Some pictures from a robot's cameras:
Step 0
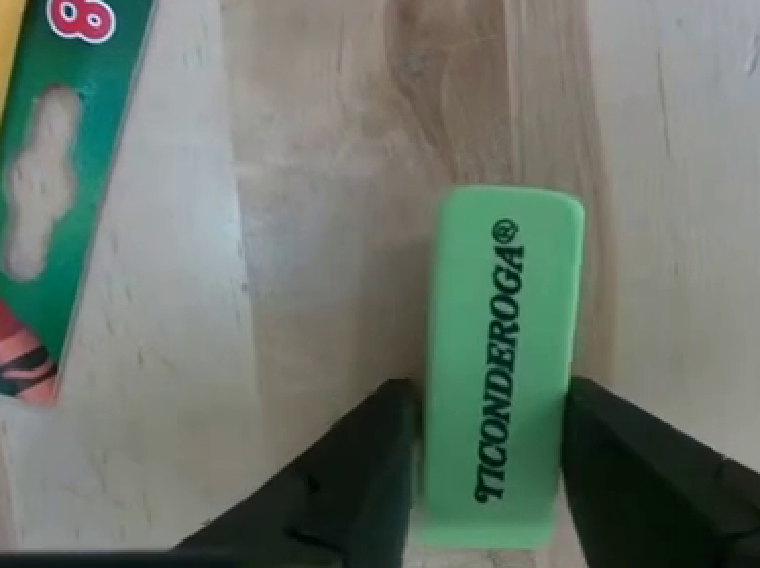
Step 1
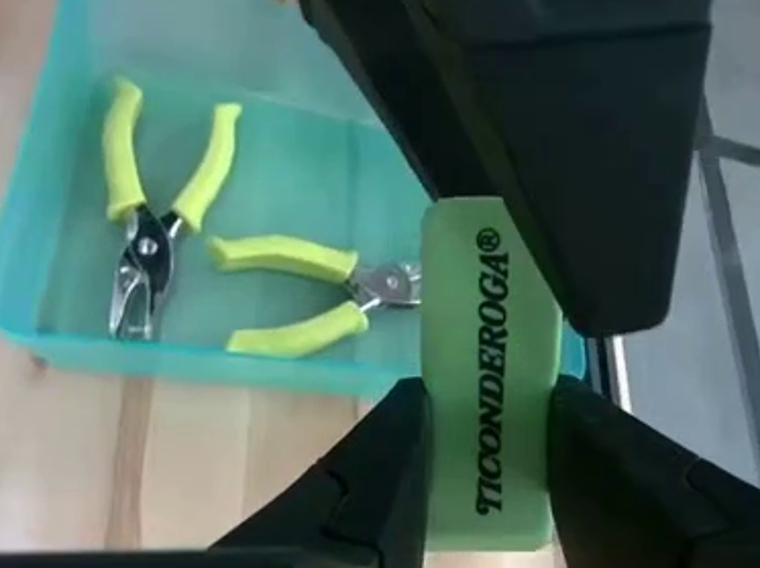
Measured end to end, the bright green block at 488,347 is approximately 54 mm.
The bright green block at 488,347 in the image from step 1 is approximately 20 mm in width.
